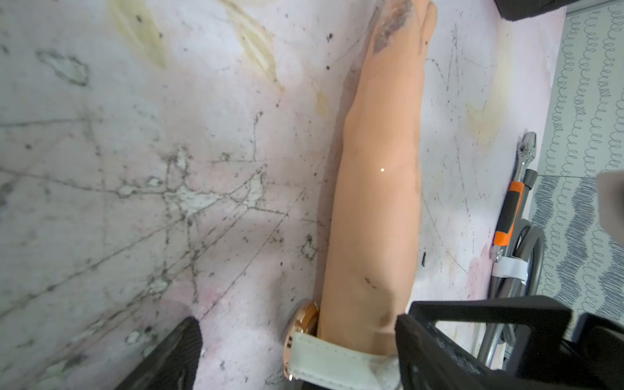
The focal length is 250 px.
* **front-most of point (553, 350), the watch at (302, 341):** The watch at (302, 341).
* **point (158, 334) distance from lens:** 8.6 cm.
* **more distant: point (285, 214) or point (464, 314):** Point (464, 314).
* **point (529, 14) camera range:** 25.2 cm.
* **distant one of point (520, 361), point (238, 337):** Point (520, 361).
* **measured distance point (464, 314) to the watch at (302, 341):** 9.4 cm.
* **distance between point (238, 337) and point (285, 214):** 5.5 cm.
